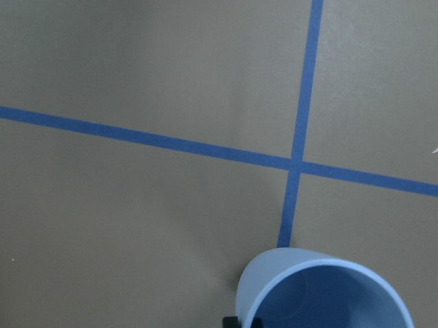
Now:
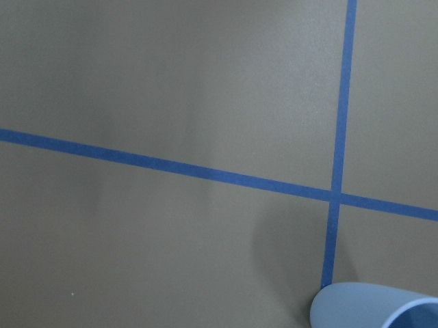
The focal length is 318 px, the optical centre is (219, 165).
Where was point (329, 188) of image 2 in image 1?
[289, 156]
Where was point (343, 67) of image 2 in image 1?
[309, 22]
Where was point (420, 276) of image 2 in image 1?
[392, 253]
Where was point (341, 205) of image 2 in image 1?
[301, 173]
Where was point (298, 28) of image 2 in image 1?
out of view
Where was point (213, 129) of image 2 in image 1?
[162, 93]
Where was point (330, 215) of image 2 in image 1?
[289, 185]
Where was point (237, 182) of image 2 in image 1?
[186, 149]
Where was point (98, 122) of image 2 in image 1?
[41, 88]
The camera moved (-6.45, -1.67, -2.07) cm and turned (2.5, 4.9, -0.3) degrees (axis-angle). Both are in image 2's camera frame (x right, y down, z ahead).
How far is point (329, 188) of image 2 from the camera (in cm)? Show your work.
In image 1: (289, 156)
Lens distortion: small
Without the rotation = (289, 156) rotated by (-2.5, -4.9, 0.3) degrees = (261, 170)
Parallax in x = 261 - 329 = -68 px
Pixels from centre = 261 - 219 = 42 px
Depth = (focal length * move right - pixels from centre * move ahead) / parallax = (318 * (-6.45) - 42 * (-2.07)) / (-68) = (-2051.1 - (-86.94)) / (-68) = -1964.16 / (-68) = 28.9 cm
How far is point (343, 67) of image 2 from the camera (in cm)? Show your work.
In image 1: (309, 22)
Lens distortion: small
Without the rotation = (309, 22) rotated by (-2.5, -4.9, 0.3) degrees = (280, 41)
Parallax in x = 280 - 343 = -63 px
Pixels from centre = 280 - 219 = 61 px
Depth = (focal length * move right - pixels from centre * move ahead) / parallax = (318 * (-6.45) - 61 * (-2.07)) / (-63) = (-2051.1 - (-126.27)) / (-63) = -1924.83 / (-63) = 30.6 cm
